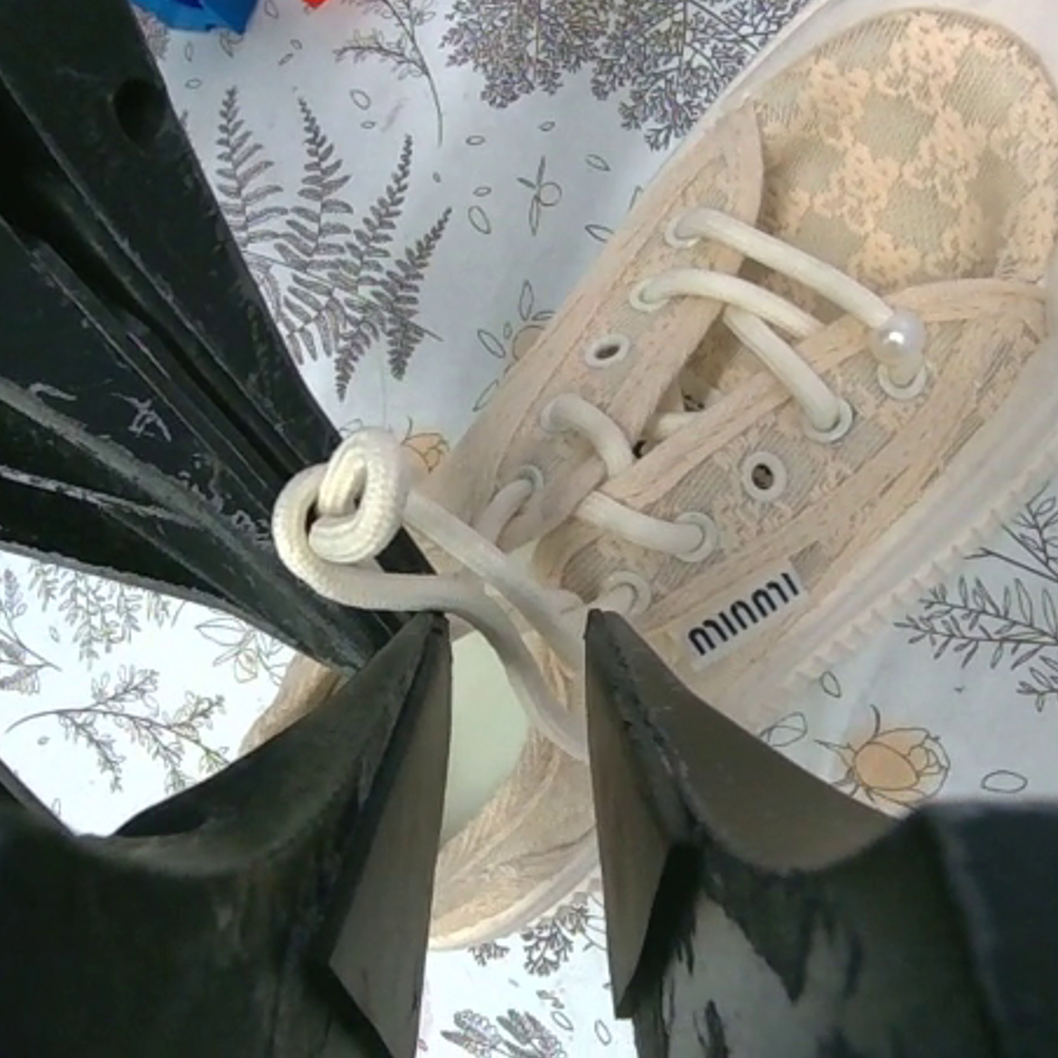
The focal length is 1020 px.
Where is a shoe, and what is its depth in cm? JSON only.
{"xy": [811, 382], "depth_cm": 17.3}
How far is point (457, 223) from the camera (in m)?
0.281
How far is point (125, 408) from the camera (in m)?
0.123
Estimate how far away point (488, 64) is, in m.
0.283
